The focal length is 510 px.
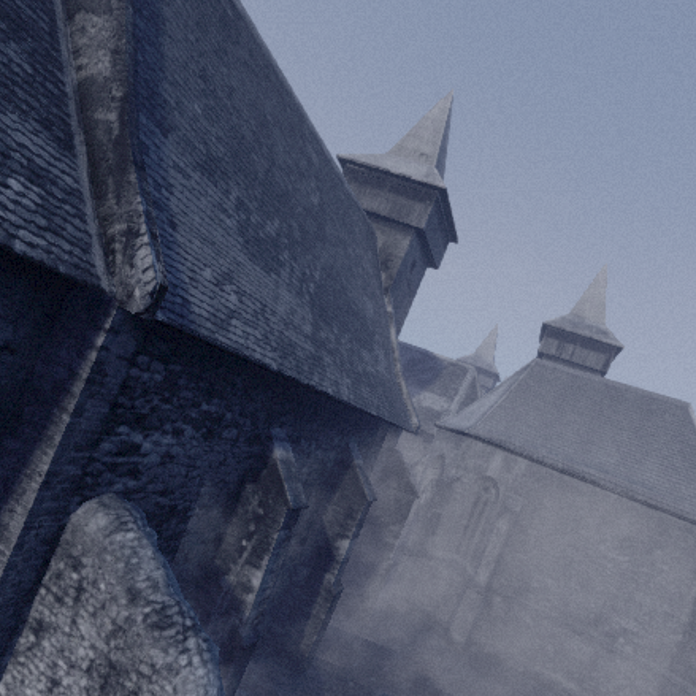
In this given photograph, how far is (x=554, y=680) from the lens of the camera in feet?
53.2

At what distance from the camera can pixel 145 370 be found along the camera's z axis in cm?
643

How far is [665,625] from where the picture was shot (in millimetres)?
15260

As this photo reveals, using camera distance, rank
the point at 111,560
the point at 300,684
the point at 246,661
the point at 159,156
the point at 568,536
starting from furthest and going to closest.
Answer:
1. the point at 568,536
2. the point at 300,684
3. the point at 246,661
4. the point at 159,156
5. the point at 111,560

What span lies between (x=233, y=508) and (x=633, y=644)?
50.2ft

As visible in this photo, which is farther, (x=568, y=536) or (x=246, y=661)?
(x=568, y=536)

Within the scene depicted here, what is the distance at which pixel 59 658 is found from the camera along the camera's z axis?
18.4 feet

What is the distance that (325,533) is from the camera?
510 inches

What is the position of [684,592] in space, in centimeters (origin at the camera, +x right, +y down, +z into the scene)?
(1146, 829, 1530)

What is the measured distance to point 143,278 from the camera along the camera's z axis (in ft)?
18.7

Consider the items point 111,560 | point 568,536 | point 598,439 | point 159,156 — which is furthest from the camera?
point 598,439

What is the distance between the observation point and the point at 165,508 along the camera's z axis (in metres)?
7.54

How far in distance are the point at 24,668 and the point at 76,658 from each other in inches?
30.6

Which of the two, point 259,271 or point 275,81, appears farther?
point 275,81

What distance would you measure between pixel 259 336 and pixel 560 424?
53.0 ft

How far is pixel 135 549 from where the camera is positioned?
19.4 ft

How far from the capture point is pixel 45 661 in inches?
223

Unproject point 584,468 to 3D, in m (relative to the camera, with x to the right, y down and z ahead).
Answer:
(9.05, 4.60, 18.11)

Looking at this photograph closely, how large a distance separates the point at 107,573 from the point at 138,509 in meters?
1.01

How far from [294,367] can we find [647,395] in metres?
18.0

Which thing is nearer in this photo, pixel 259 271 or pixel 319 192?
pixel 259 271

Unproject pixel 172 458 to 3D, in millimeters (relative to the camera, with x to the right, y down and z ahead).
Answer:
(-2447, 1605, 7346)

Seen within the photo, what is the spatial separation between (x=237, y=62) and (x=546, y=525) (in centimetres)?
1717
